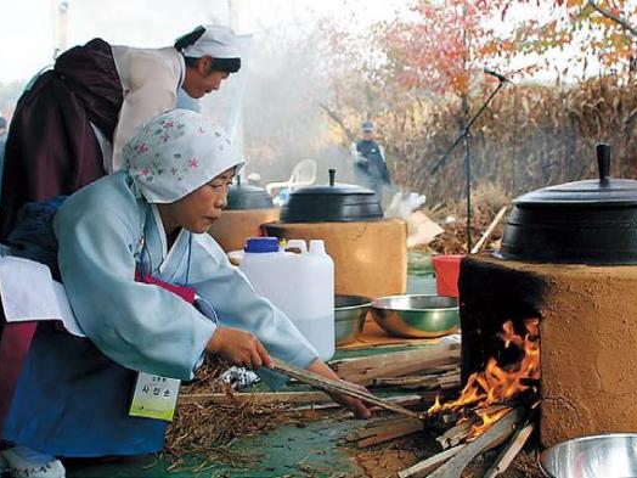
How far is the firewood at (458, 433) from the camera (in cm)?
262.3
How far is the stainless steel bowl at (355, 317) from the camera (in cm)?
446.9
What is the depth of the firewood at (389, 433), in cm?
288.9
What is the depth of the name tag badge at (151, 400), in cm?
259.2
